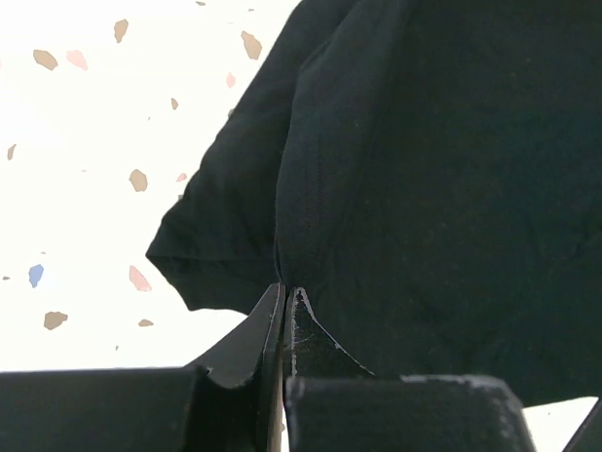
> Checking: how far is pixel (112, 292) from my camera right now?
The image puts pixel (112, 292) at a depth of 30.7 cm.
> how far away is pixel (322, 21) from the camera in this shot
The camera sees pixel (322, 21) at a depth of 29.8 cm.
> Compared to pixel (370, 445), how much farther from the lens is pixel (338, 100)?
The depth gap between pixel (370, 445) and the farther pixel (338, 100) is 23.9 cm.
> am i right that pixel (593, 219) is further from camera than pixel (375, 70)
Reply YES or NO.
YES
